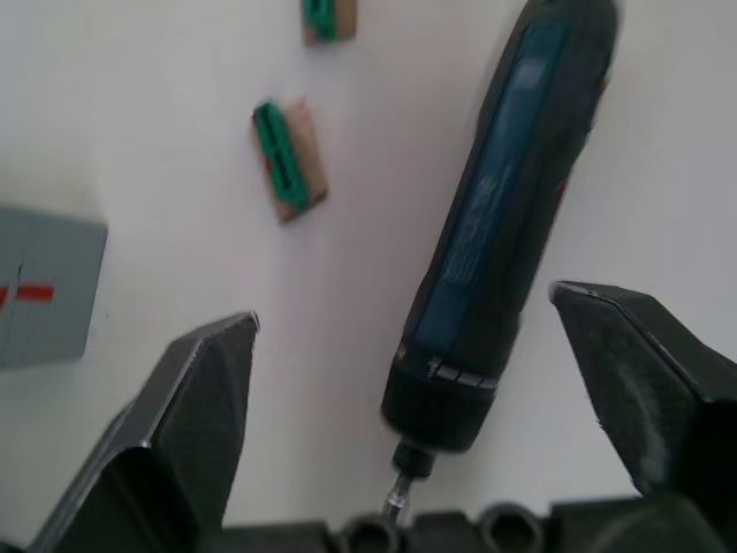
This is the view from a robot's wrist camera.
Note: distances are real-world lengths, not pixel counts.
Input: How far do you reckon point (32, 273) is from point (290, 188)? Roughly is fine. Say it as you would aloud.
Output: twelve centimetres
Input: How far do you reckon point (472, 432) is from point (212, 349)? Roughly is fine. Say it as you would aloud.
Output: nine centimetres
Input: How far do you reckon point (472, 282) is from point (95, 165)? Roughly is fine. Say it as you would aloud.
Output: twenty-one centimetres
